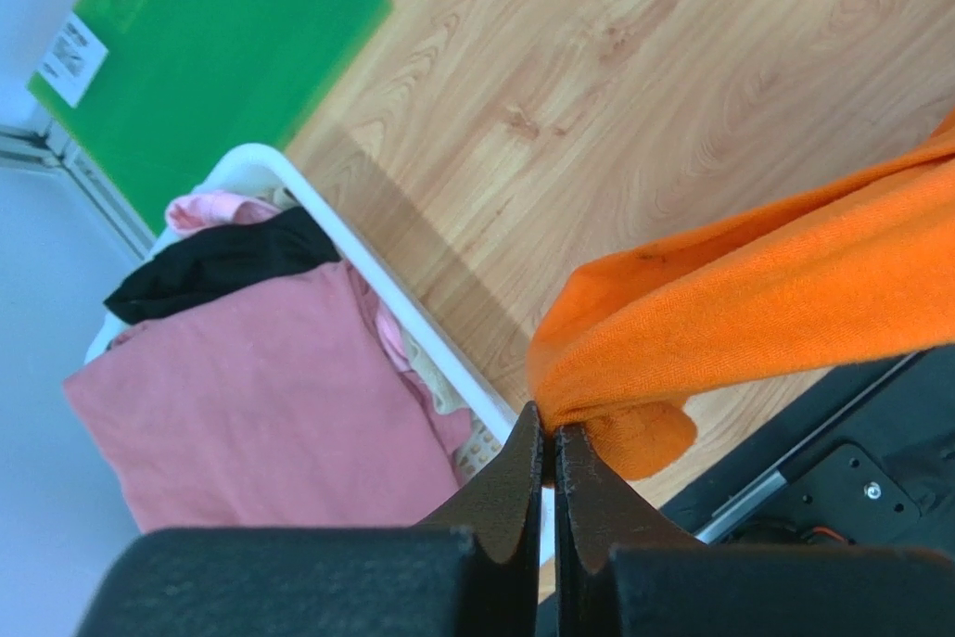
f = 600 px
Q: Poking the pink shirt at 272,389 so it moves away from the image's vertical centre line: right or left side?
A: Right
Q: Suppose the picture is rotated 270 degrees counterclockwise. Is the black shirt at 224,263 then in the top or bottom half?
A: Top
Q: If you faced the camera, which of your ears, left or right, would be nearer to the black shirt at 224,263?
A: Right
